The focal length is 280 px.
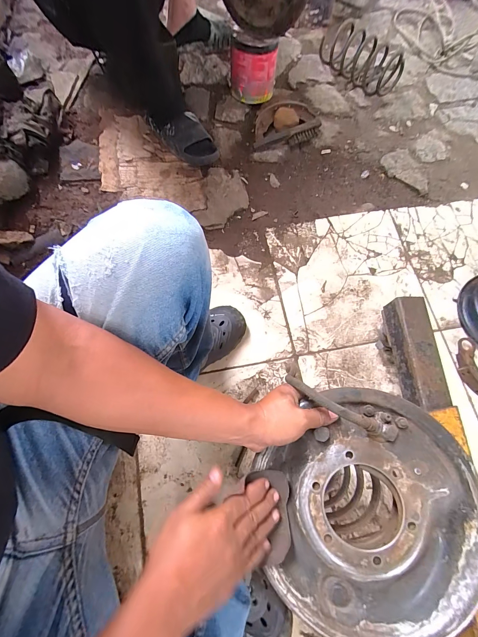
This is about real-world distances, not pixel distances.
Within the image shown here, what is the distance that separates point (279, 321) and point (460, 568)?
1.743 ft

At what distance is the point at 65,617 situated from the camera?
9.86 inches

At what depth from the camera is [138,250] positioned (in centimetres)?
25.6

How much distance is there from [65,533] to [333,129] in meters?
1.17

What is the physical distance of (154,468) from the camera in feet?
1.99

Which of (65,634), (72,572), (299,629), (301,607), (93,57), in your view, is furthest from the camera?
(93,57)

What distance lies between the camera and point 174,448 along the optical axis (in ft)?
2.04

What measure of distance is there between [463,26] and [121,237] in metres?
1.63

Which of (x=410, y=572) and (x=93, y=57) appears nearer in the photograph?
(x=410, y=572)

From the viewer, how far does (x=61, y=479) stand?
292 millimetres

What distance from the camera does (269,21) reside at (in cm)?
79.5

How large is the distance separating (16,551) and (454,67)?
172.6 cm

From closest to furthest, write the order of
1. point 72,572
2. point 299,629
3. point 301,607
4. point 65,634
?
point 65,634
point 72,572
point 301,607
point 299,629

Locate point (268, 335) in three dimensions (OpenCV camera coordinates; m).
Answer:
(0.078, 0.046, 0.723)

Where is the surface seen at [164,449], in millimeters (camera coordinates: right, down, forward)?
(-167, 296, 620)

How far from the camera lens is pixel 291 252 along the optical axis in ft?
2.66

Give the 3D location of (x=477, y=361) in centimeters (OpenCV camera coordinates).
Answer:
(59.9, 11.1, 68.7)

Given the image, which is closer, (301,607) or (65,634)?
(65,634)

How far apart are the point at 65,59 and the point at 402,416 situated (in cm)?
142.3

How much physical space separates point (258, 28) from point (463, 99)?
761 mm

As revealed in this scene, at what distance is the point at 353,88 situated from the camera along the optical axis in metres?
1.02

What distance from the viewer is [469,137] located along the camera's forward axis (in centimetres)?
93.9

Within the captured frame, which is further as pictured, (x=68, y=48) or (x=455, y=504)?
(x=68, y=48)
